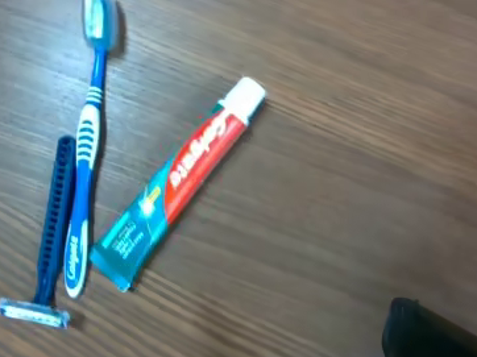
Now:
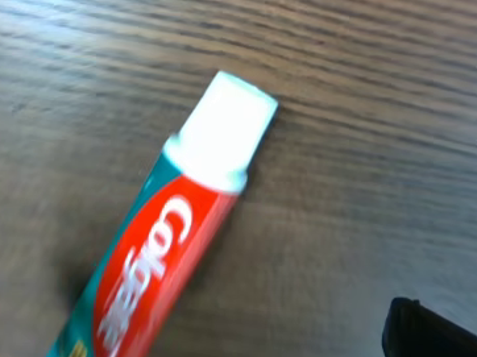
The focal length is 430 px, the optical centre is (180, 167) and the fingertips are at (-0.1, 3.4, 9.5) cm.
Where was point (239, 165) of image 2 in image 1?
[247, 114]
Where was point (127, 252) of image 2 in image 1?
[194, 140]
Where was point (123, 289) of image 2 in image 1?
[188, 156]
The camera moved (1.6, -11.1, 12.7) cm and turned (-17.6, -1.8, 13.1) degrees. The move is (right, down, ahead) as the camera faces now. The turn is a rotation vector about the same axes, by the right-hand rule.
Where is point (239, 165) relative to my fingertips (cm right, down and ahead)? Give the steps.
Match in image 1: (247, 114)
Lens distortion: small
Corrected for the turn = (247, 114) rotated by (17.6, 1.8, -13.1) degrees = (237, -47)
Disparity in y = -47 - 165 = -212 px
Pixels from centre = -47 - 167 = -214 px
Depth = (focal length * move down - pixels from centre * move ahead) / disparity = (430 * (-11.1) - (-214) * 12.7) / (-212) = (-4773 - (-2717.8)) / (-212) = -2055.2 / (-212) = 9.7 cm
Right of the camera = (x - centre x) * depth / focal length = (239 - 180) * 9.7 / 430 = 1.3 cm
Down from the camera = (y - centre y) * depth / focal length = (165 - 167) * 9.7 / 430 = 0.0 cm
From the fingertips = (right, down, depth) - fingertips = (1.3, 0.0, 9.7) - (-0.1, 3.4, 9.5) = (1.4, -3.4, 0.2) cm
Between the fingers? no
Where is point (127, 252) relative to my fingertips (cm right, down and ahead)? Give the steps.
Match in image 1: (194, 140)
Lens distortion: small
Corrected for the turn = (194, 140) rotated by (17.6, 1.8, -13.1) degrees = (186, -3)
Disparity in y = -3 - 252 = -255 px
Pixels from centre = -3 - 167 = -170 px
Depth = (focal length * move down - pixels from centre * move ahead) / disparity = (430 * (-11.1) - (-170) * 12.7) / (-255) = (-4773 - (-2159)) / (-255) = -2614 / (-255) = 10.3 cm
Right of the camera = (x - centre x) * depth / focal length = (127 - 180) * 10.3 / 430 = -1.3 cm
Down from the camera = (y - centre y) * depth / focal length = (252 - 167) * 10.3 / 430 = 2.0 cm
From the fingertips = (right, down, depth) - fingertips = (-1.3, 2.0, 10.3) - (-0.1, 3.4, 9.5) = (-1.2, -1.4, 0.8) cm
Between the fingers? maybe
